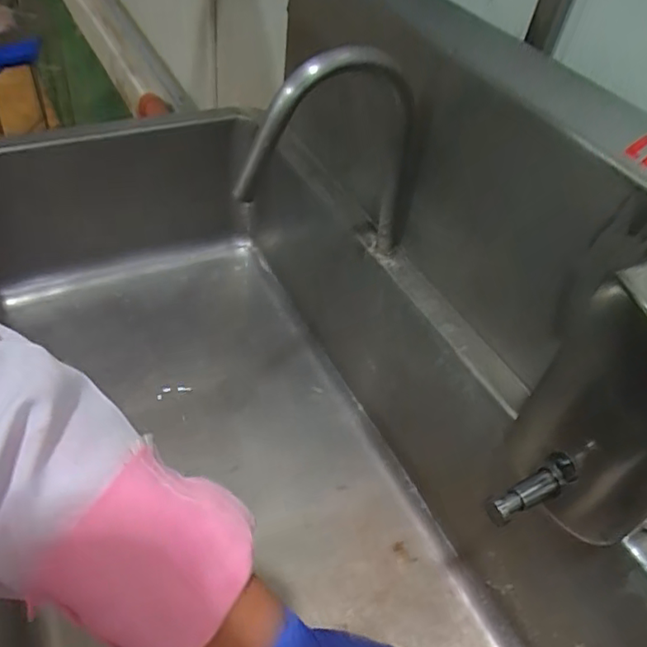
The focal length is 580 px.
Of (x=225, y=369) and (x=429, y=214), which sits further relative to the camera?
(x=225, y=369)

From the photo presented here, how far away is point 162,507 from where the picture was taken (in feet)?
0.852

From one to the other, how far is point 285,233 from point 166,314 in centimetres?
22.7

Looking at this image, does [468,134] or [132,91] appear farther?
[132,91]

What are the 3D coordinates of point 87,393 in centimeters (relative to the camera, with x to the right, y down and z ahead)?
(-11.4, 3.4, 27.7)

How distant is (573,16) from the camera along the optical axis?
0.467 meters

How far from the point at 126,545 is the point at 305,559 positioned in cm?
40.0

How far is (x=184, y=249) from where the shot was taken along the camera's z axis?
2.929 feet

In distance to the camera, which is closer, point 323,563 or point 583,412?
point 583,412

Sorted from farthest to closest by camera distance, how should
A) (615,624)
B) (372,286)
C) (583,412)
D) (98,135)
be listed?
(98,135) → (372,286) → (615,624) → (583,412)

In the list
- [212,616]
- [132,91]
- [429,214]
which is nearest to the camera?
[212,616]

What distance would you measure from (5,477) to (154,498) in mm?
62

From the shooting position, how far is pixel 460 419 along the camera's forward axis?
56.1cm

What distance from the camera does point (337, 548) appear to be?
24.58 inches

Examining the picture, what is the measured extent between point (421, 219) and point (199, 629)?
1.408ft

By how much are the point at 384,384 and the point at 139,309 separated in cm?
38.3

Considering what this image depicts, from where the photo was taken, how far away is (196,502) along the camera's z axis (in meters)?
0.272

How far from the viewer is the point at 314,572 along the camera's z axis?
60.0 centimetres

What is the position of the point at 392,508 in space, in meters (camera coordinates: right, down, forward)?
(0.080, 0.215, 0.667)

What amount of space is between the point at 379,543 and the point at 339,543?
45 millimetres

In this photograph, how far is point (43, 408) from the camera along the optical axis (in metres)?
0.238

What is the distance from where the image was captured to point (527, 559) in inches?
20.63

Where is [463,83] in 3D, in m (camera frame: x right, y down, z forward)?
(0.114, -0.196, 0.470)
